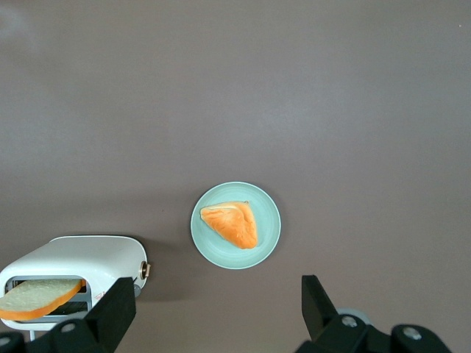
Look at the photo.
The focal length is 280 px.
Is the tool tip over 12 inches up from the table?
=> Yes
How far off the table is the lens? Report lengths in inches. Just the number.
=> 25.3
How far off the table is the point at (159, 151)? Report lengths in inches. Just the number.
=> 0.0
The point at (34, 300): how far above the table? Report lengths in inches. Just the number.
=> 7.9
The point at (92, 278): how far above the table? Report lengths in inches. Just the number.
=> 6.4
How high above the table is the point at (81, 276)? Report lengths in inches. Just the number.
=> 6.5
